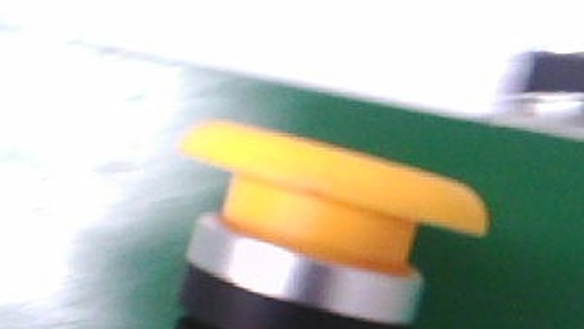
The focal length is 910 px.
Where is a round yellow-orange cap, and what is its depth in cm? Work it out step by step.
Pixel: (331, 204)
Opposite edges: (316, 256), (344, 150)
Size in the image = √((344 − 316)² + (256 − 150)²) = 110 px
Physical size ≈ 1.3 cm
Depth = focal length × physical size ÷ size in the image = 910 × 1.3 ÷ 110 = 10.8 cm
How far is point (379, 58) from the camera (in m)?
0.260
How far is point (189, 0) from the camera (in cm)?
25.7
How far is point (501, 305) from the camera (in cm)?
19.9
